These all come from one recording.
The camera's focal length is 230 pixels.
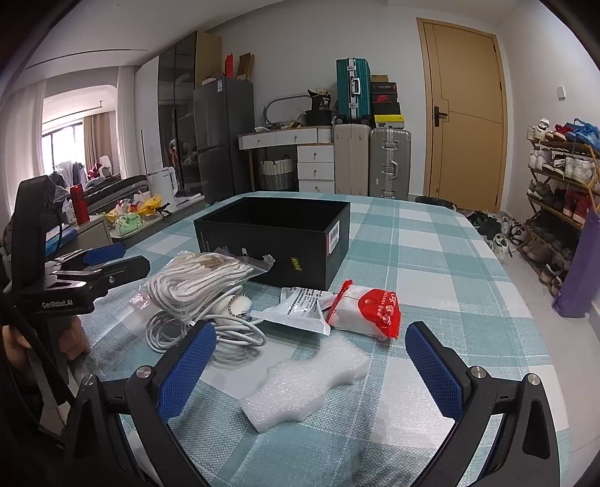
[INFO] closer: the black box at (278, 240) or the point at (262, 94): the black box at (278, 240)
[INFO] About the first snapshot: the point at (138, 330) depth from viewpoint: 191 mm
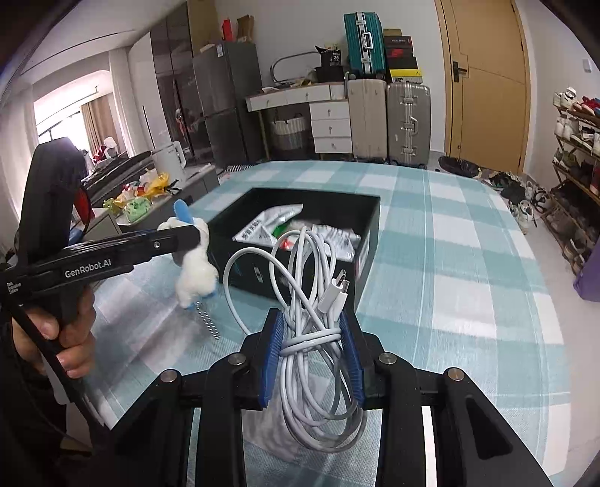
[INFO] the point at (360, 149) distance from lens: 1758 mm
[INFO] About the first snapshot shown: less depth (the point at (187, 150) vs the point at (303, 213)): the point at (303, 213)
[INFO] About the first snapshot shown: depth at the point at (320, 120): 1780 mm
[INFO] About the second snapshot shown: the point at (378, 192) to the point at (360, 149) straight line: 1588 mm
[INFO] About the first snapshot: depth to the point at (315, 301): 222 mm
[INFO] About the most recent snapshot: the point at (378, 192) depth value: 417 mm
